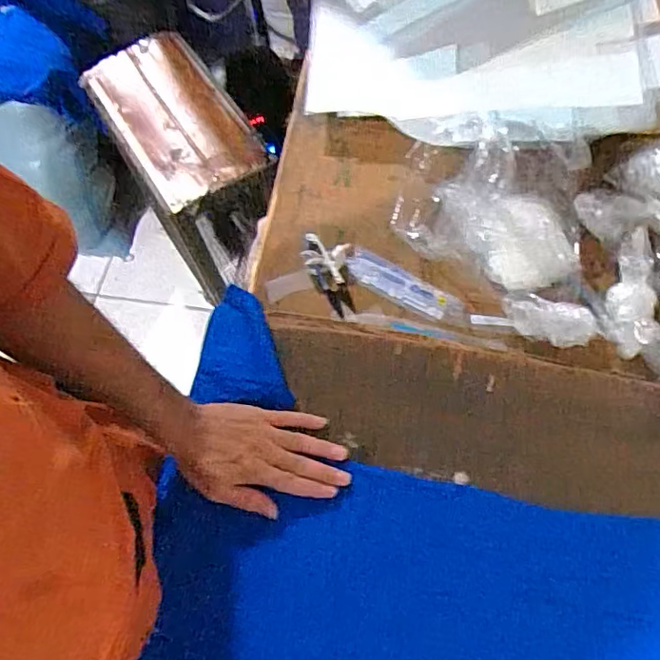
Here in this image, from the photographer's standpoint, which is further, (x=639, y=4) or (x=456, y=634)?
(x=639, y=4)

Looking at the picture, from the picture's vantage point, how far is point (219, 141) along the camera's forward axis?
1119 mm

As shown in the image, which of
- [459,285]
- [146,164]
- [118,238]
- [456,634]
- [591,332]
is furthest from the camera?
[118,238]

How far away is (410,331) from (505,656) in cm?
34.9

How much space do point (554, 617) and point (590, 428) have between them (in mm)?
192

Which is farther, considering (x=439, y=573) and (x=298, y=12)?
(x=298, y=12)

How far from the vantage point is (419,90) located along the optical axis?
0.823 meters

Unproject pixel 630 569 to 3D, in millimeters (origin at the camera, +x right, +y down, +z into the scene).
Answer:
(285, 226, 529)

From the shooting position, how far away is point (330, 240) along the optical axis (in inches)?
29.49

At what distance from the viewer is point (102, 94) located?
1188 mm

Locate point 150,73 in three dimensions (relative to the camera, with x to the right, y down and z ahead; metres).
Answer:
(-0.391, -0.559, 1.217)

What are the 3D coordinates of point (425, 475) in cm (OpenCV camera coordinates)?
(9.9, 15.1, 58.1)

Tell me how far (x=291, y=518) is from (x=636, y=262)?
49.1 cm

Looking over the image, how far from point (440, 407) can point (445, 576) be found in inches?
6.76

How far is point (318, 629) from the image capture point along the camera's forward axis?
55.5 centimetres

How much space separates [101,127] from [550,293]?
1212mm

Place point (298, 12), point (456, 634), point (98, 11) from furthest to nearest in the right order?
1. point (298, 12)
2. point (98, 11)
3. point (456, 634)

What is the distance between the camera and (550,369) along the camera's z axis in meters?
0.630

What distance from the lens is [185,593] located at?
0.556m

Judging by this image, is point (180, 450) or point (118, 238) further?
point (118, 238)

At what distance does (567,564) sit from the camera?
541 mm

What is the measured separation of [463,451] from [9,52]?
1.369 metres

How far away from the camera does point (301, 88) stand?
2.613 ft
